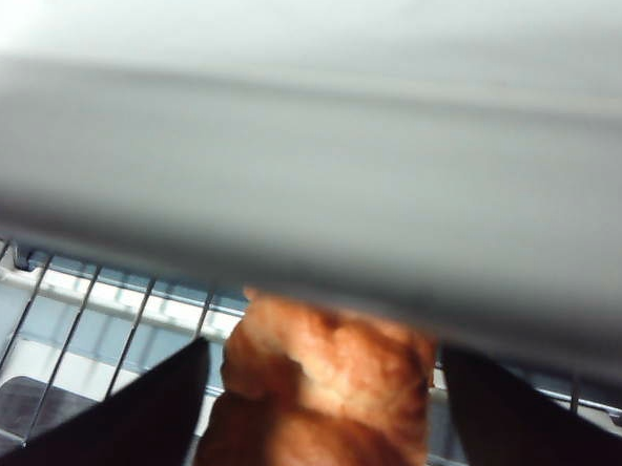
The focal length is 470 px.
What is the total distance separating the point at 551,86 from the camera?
0.12 metres

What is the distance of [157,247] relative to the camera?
0.15 metres

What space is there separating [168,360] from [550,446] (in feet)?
0.25

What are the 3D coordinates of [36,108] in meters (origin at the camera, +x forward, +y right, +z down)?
(0.162, -0.092, -0.042)

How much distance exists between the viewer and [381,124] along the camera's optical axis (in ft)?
0.42

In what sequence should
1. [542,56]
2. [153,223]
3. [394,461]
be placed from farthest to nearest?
[153,223] → [542,56] → [394,461]

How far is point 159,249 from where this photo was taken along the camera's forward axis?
15.6cm

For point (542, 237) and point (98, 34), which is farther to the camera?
point (98, 34)

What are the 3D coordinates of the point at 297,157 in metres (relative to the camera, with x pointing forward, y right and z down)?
(0.132, -0.004, -0.021)

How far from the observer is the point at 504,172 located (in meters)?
0.12

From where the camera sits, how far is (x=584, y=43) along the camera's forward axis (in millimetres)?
112

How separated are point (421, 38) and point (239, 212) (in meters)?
0.07

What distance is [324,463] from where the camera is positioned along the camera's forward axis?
0.305ft

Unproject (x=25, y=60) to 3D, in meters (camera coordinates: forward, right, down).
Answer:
(0.161, -0.095, -0.058)

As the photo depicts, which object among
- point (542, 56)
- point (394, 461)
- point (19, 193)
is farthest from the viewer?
point (19, 193)

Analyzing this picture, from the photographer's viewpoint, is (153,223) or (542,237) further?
(153,223)

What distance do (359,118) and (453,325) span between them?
60 mm

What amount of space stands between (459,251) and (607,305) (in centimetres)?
3.4

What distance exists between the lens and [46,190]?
0.16 meters

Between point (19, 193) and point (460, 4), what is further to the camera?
point (19, 193)

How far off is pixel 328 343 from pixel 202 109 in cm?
8.3

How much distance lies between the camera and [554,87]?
0.383 ft

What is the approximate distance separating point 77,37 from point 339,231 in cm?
10.7
